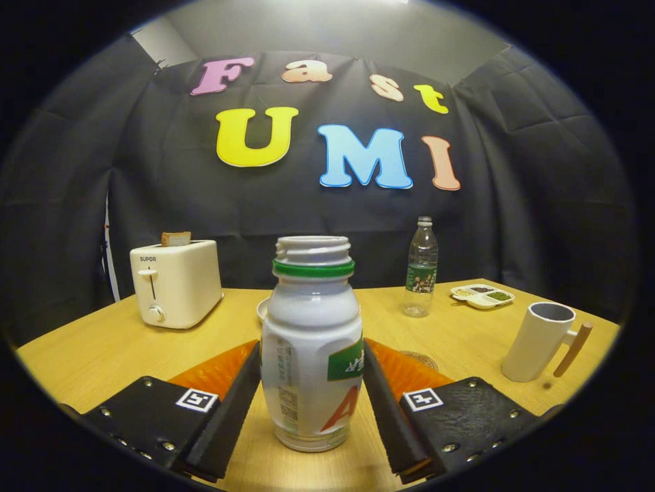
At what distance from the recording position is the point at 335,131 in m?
0.742

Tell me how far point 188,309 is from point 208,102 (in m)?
0.912

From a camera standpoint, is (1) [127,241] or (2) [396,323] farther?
(1) [127,241]

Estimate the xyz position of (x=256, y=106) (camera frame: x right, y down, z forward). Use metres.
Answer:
(-0.267, -0.639, 0.687)

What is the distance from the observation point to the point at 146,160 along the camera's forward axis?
1.932 feet

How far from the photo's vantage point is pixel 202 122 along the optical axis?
64.2cm

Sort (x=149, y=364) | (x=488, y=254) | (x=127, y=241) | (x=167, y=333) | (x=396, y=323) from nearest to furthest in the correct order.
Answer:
1. (x=149, y=364)
2. (x=167, y=333)
3. (x=396, y=323)
4. (x=127, y=241)
5. (x=488, y=254)

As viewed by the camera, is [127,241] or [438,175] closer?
[127,241]

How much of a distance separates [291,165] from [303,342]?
741 millimetres

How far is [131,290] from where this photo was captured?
605 mm

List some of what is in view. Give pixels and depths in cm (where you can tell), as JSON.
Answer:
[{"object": "green neck ring", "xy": [314, 270]}, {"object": "small divided snack tray", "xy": [482, 296], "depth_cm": 48.2}, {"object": "wooden handle", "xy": [574, 350]}, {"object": "wooden table", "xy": [97, 355]}, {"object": "cream two-slot toaster", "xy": [176, 283], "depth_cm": 29.5}, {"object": "round coaster", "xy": [420, 358]}]

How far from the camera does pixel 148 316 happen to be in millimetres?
275

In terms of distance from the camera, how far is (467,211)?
82.4cm

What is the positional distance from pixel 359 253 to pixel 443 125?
826 mm

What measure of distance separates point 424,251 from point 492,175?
30.35 inches

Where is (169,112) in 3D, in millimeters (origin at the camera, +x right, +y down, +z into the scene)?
(-653, -667, 593)

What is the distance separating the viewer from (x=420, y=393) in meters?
0.064

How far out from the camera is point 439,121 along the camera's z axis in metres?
0.809
